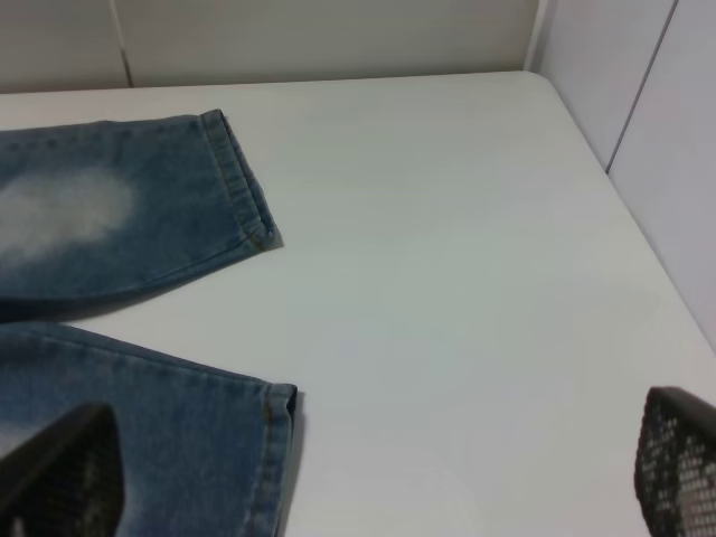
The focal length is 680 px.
| viewer distance to the spot at pixel (74, 28) | 62 centimeters |
| distance from camera to the spot at pixel (234, 205) | 54 centimeters |
| the spot at pixel (604, 508) observed depth | 39 centimeters |
| lens-to-spot at pixel (527, 177) distance | 58 centimeters |
